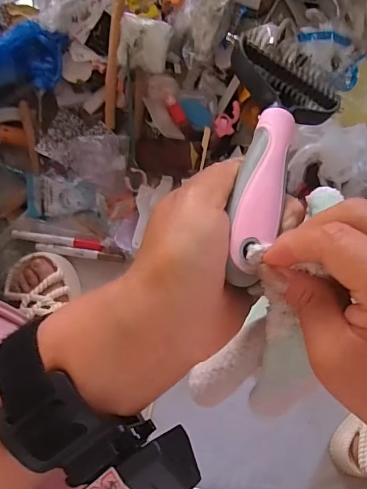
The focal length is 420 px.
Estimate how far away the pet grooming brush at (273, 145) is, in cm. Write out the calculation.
Edges: (246, 37), (241, 287)
Actual size across the view ≈ 14.6 cm
Size in the image = √((246 − 241)² + (287 − 37)²) = 250 px
Distance from the camera = focal length × actual size / size in the image = 420 × 14.6 / 250 = 24.5 cm
